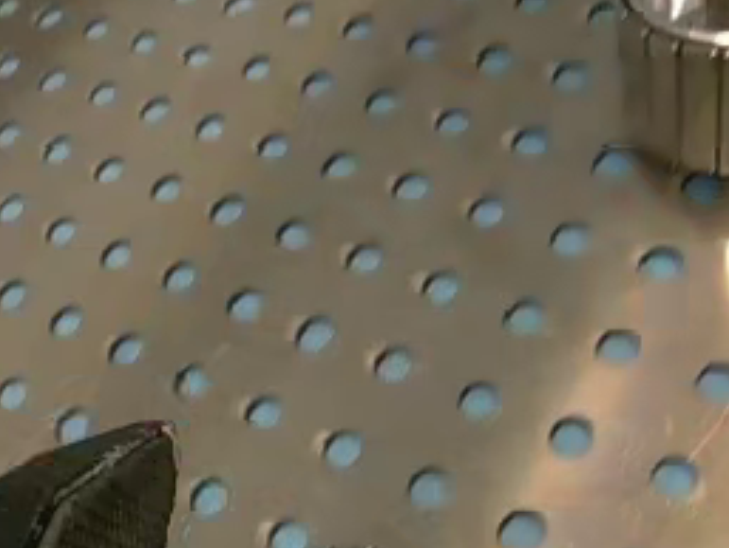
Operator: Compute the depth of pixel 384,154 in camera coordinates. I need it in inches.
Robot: Somewhere near 8.2 in.
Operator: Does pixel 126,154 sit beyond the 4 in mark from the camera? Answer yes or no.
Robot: Yes
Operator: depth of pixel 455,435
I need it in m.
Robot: 0.171 m, roughly.
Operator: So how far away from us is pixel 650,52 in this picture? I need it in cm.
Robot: The depth is 17.1 cm.
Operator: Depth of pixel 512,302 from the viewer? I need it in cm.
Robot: Maybe 18.2 cm.
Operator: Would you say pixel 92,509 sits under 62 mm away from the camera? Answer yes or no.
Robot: No
